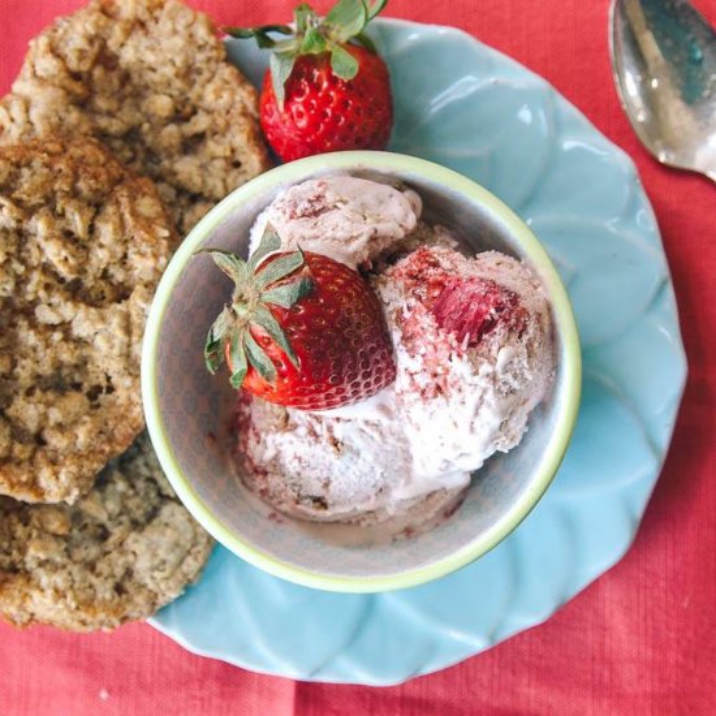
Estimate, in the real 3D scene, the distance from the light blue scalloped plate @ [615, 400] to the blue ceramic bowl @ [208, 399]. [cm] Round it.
12
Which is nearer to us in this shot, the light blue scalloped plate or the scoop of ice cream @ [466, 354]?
scoop of ice cream
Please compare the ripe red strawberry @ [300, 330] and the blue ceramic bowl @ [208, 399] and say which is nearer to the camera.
ripe red strawberry
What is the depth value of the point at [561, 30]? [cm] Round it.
42
